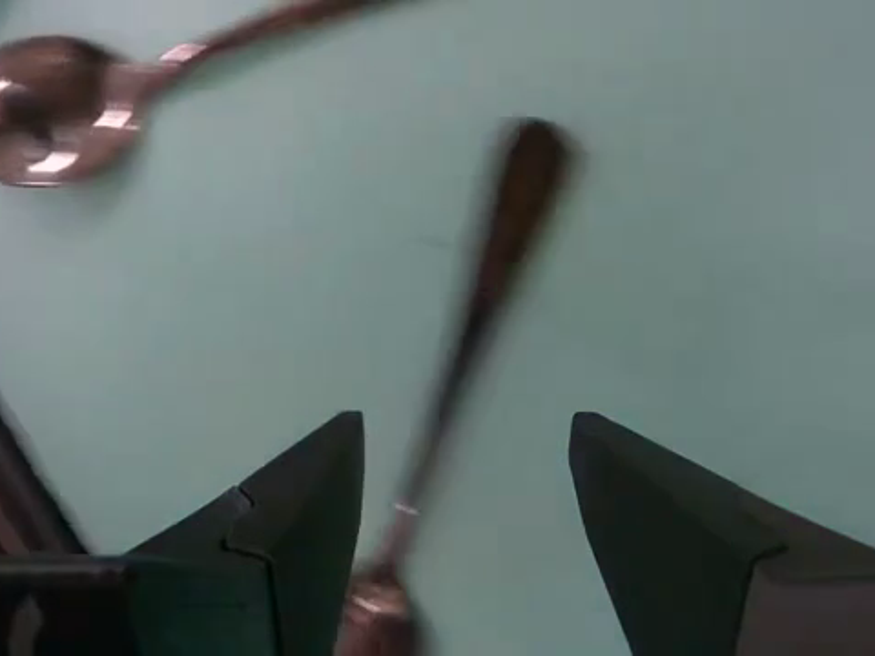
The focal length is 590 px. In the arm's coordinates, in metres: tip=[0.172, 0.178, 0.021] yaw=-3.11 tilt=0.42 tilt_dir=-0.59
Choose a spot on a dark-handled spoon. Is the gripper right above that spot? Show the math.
Dark-handled spoon: pixel (469, 347)
Where the gripper would land: (504, 401)
Offset right in the picture ≈ -0.009 m
Offset up in the picture ≈ 0.013 m
Picture right, in the arm's axes = (cos(yaw), sin(yaw)) = (cos(-3.11), sin(-3.11)) = (-1.000, -0.032)
Picture up, in the arm's axes = (-sin(yaw), cos(yaw)) = (0.032, -1.000)
Move = offset right * picture right + offset up * picture up = -0.009 * (-1.000, -0.032) + 0.013 * (0.032, -1.000) = (0.009, -0.013) m
Target = tip + move = (0.172, 0.178) + (0.009, -0.013) = (0.181, 0.165) m
Length of the move = sqrt(0.009^2 + (-0.013)^2) = 0.016 m
Lined up (within 0.02 m)? 0.016 < 0.02, so yes
